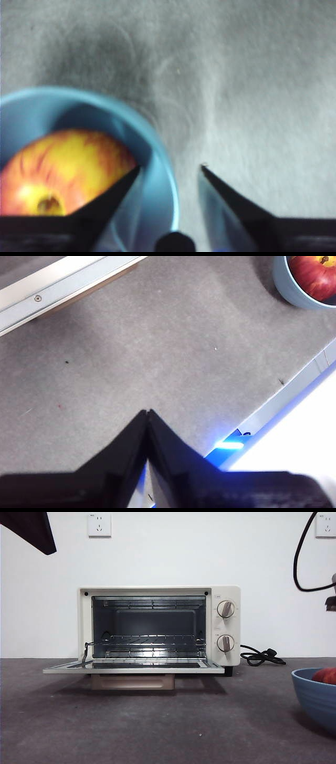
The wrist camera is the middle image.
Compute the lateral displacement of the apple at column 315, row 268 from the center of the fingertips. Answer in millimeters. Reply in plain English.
The side-to-side move that centers the gripper on the apple at column 315, row 268 is 212mm right.
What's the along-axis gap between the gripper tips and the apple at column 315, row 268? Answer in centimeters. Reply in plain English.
The apple at column 315, row 268 lies ahead of the gripper tips, along the gripper axis, by 26.3cm.
